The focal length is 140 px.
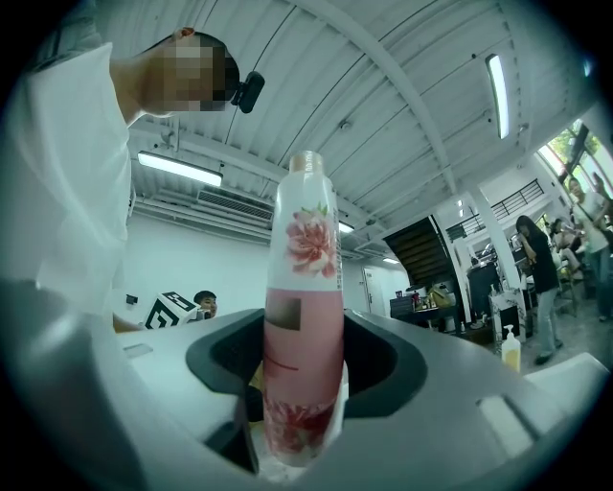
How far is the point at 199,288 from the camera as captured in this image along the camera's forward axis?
2071 mm

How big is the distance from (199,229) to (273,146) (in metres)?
2.021

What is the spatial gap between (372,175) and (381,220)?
1.503 meters

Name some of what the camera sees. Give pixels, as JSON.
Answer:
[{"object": "bottle", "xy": [305, 315]}]

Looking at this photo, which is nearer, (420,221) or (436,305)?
(436,305)

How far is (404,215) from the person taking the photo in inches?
113.80

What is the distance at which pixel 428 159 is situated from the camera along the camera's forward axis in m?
1.657

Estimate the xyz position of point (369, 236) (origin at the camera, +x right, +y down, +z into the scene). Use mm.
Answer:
(1678, -141, 3759)

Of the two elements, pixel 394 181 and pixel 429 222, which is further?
pixel 429 222

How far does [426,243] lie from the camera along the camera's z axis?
3.246 m

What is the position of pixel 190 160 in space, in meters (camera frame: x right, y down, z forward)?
(-1.619, -1.115, 1.507)

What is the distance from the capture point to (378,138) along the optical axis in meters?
1.465

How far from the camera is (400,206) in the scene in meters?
2.732

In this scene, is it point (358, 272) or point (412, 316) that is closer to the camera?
point (412, 316)

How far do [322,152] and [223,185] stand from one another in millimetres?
1534

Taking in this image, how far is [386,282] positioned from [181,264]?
645.2cm

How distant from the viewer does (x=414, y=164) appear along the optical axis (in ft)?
5.824

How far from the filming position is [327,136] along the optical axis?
147.1cm
